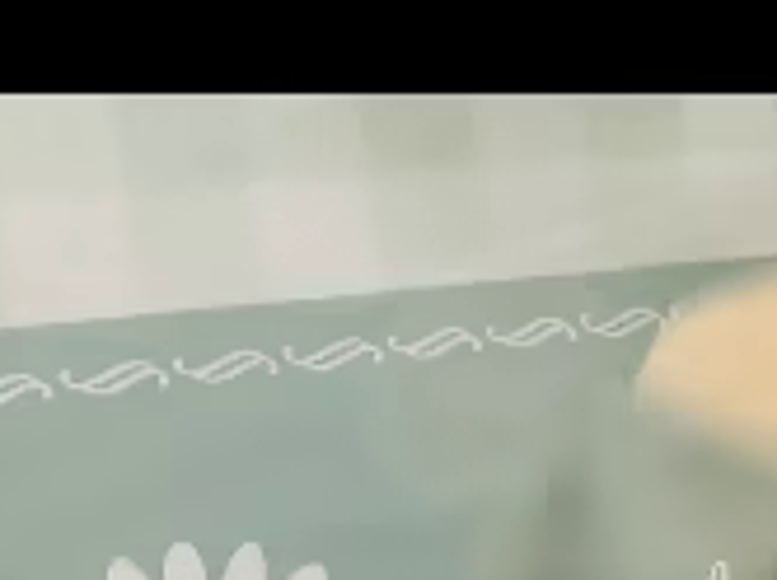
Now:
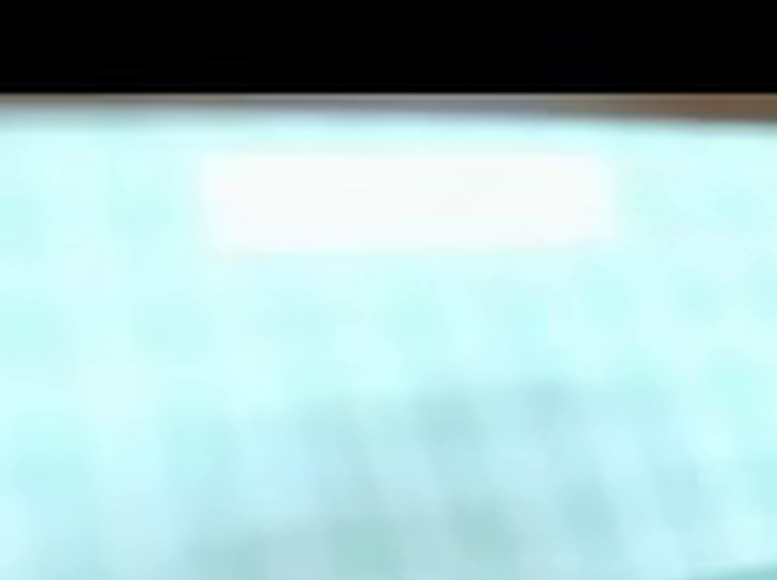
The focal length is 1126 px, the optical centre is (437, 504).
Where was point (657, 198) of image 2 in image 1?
out of view
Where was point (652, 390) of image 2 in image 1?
out of view
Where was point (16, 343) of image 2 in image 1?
out of view
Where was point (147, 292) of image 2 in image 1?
out of view
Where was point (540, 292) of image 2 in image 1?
out of view
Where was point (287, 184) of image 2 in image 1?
out of view
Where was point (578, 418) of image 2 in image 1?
out of view
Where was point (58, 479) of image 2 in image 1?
out of view
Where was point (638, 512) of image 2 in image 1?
out of view
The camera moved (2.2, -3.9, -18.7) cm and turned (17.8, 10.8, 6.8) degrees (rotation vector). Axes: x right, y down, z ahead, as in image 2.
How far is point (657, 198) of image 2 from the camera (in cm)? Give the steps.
Same point in image 1: out of view, so can't triangulate
Estimated depth ≈ 82.8 cm
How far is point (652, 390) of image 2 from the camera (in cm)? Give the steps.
Same point in image 1: out of view, so can't triangulate
Estimated depth ≈ 75.3 cm
